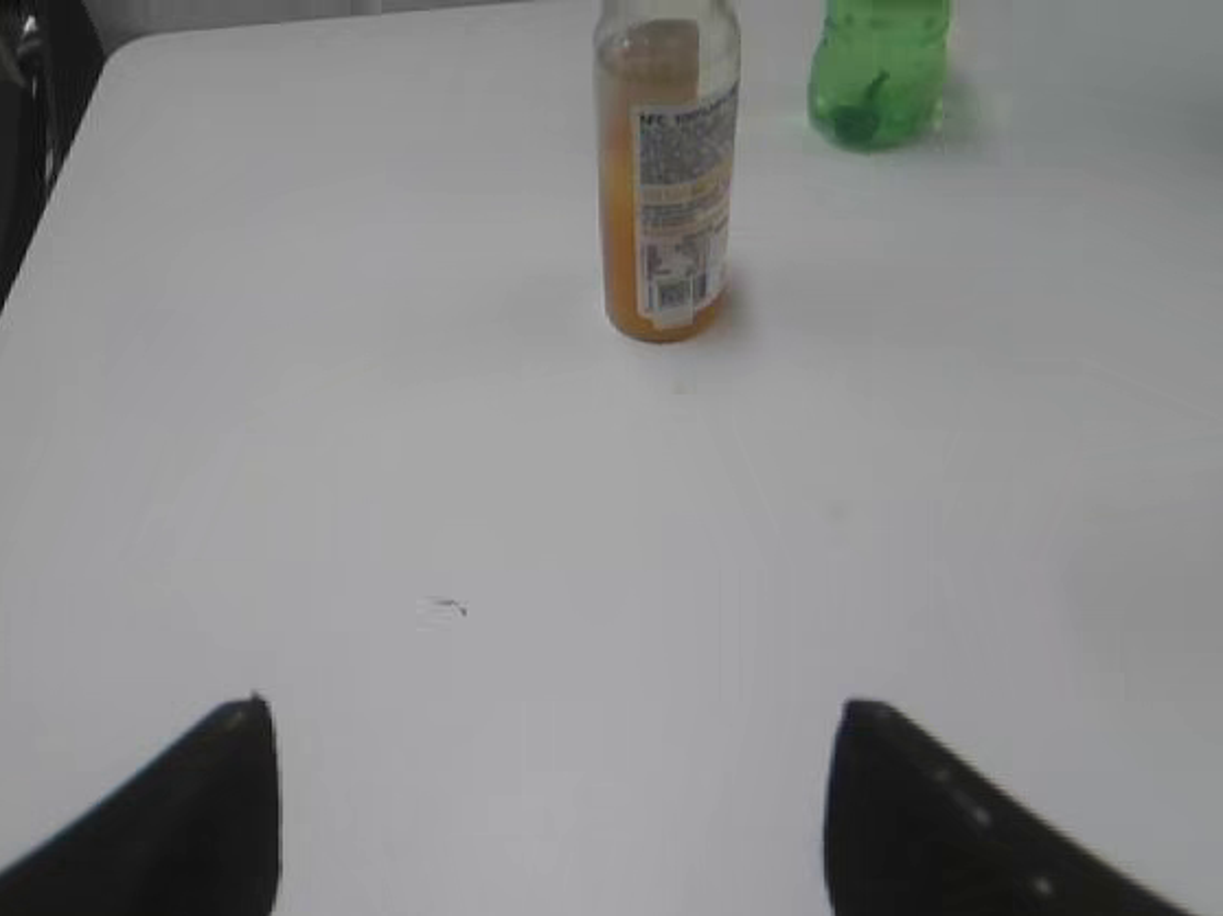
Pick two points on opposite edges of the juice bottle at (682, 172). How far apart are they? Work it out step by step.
True size ≈ 5.3 cm
Edges: (599, 172), (733, 172)
Size in the image = 733 − 599 = 134 px
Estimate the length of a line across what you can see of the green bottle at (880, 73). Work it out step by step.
True size ≈ 6.2 cm
Edges: (811, 68), (945, 79)
Size in the image = √((945 − 811)² + (79 − 68)²) = 134 px
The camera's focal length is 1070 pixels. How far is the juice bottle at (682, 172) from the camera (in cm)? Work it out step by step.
Distance = focal length × true size / size in the image = 1070 × 5.3 / 134 = 42.3 cm
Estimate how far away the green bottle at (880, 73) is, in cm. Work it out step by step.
Distance = focal length × true size / size in the image = 1070 × 6.2 / 134 = 49.5 cm
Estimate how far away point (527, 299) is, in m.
0.494
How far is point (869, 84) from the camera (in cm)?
50.7
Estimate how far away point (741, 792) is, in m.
0.346
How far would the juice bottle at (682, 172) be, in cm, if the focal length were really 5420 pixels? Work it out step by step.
Distance = focal length × true size / size in the image = 5420 × 5.3 / 134 = 214.4 cm
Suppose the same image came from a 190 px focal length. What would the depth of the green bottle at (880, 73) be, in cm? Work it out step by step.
Distance = focal length × true size / size in the image = 190 × 6.2 / 134 = 8.8 cm
